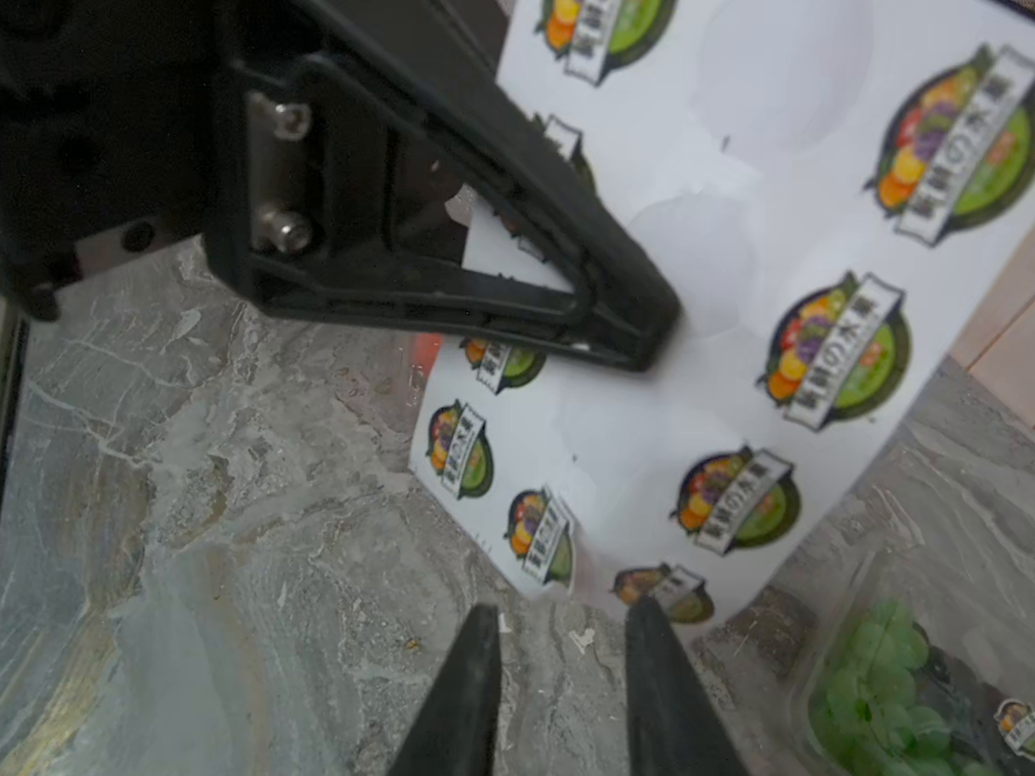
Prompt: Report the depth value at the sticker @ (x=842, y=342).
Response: Looks like 8.7 centimetres.

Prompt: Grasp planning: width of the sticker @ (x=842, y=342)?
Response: roughly 2.3 centimetres

